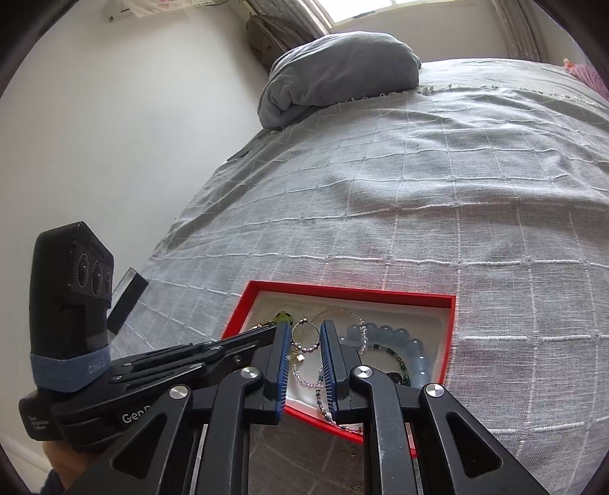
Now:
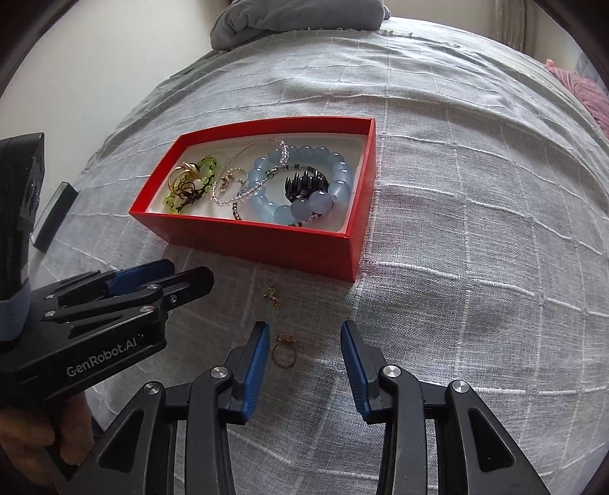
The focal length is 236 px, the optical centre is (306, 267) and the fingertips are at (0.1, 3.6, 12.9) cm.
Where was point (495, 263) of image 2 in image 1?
[553, 406]
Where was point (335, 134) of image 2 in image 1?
[413, 308]
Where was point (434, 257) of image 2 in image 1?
[498, 415]
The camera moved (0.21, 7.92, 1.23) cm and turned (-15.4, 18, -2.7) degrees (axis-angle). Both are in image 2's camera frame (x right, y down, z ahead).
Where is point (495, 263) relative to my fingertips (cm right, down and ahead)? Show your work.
Same point in image 1: (553, 406)
Lens distortion: too large to triangulate
Depth: about 12.7 cm
Right of the camera: about 13.4 cm
Down from the camera: about -0.3 cm
Offset = (right, down, depth) - fingertips = (13.4, -0.3, 12.7) - (0.1, 3.6, 12.9) = (13.3, -3.9, -0.2) cm
Between the fingers? no
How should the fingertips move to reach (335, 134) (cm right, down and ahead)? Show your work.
Same point in image 1: (413, 308)
Lens distortion: too large to triangulate
Depth: about 14.1 cm
Right of the camera: about 2.0 cm
Down from the camera: about -9.0 cm
Offset = (right, down, depth) - fingertips = (2.0, -9.0, 14.1) - (0.1, 3.6, 12.9) = (1.9, -12.6, 1.2) cm
Between the fingers? no
